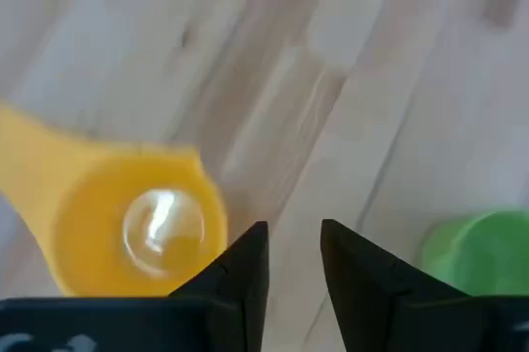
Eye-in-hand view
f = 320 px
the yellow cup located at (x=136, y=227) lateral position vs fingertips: 3 inches to the left
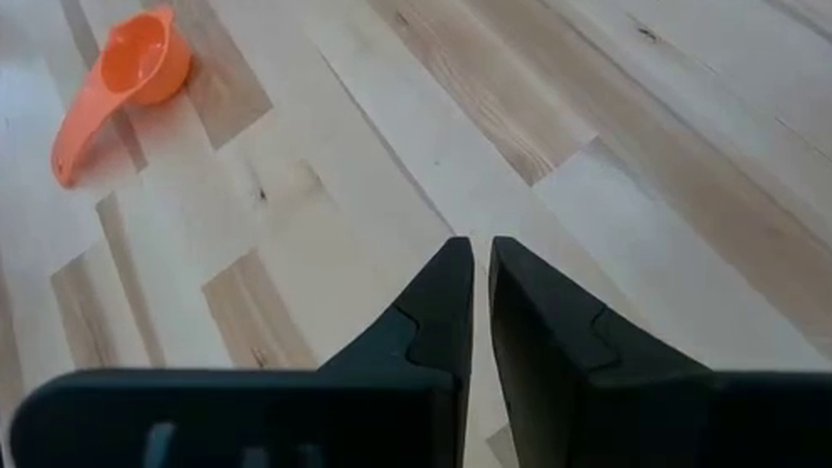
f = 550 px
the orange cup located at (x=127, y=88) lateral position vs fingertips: 8 inches to the left
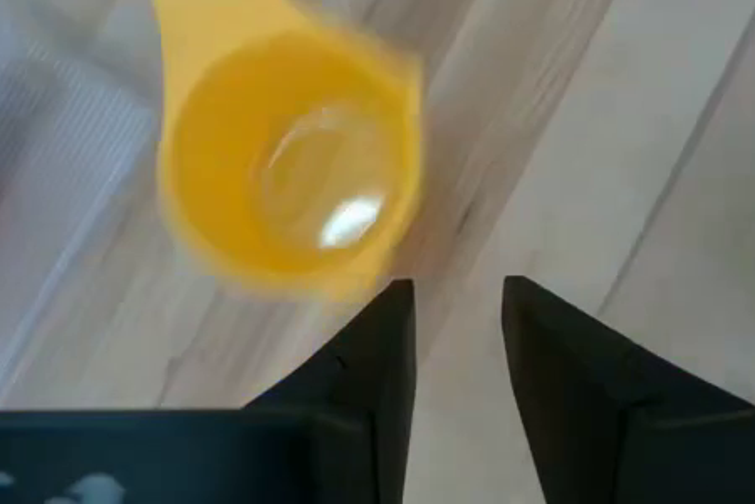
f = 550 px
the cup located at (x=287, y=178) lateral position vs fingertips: 2 inches to the left
